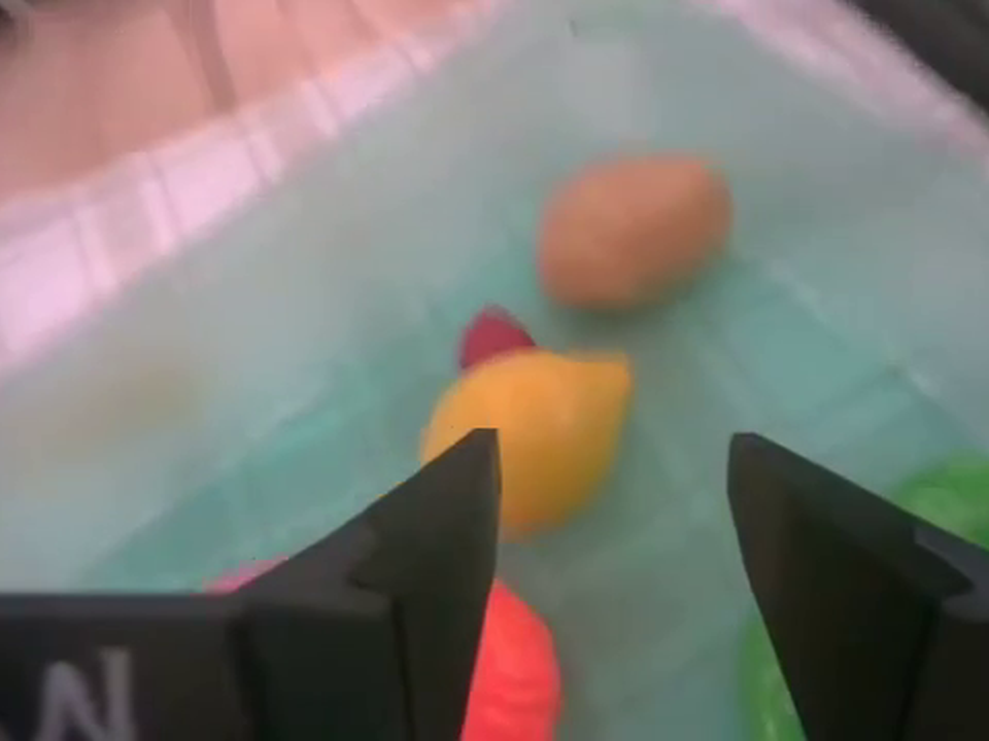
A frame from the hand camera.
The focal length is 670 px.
the yellow fruit at <549, 398> approach depth from the fingertips - 48 mm
the yellow fruit at <549, 398> L/R of the fingertips - left
